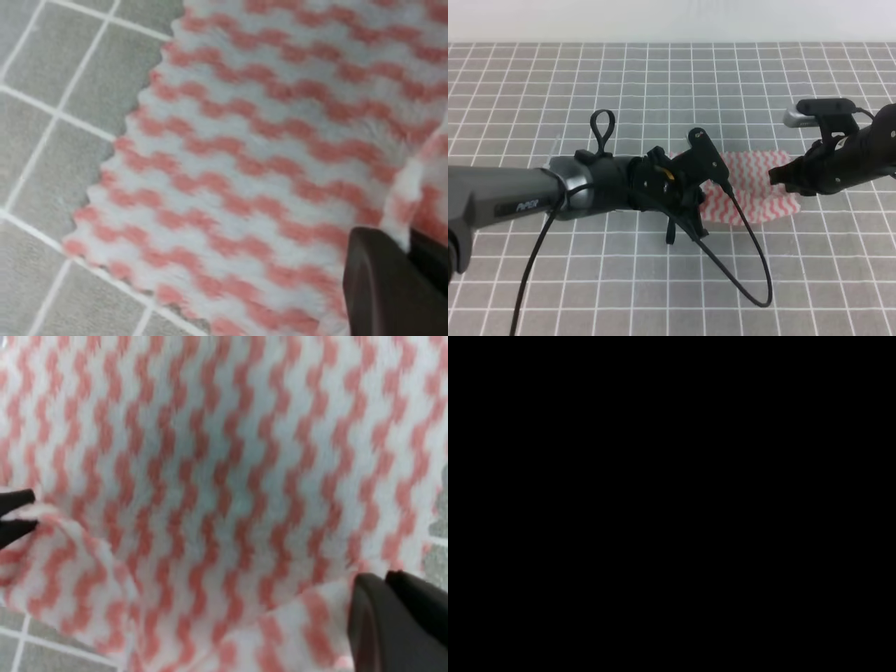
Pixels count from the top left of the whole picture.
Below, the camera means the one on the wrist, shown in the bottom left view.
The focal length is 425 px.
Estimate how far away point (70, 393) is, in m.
0.193
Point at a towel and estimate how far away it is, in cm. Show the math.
Pixel: (210, 476)
Opposite edges: (36, 504), (433, 504)
Size in pixels = 433 - 36 = 397 px
Actual size: about 16.2 cm
Distance = focal length * actual size / size in pixels = 425 * 16.2 / 397 = 17.3 cm
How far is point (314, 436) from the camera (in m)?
0.172
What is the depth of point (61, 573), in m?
0.161
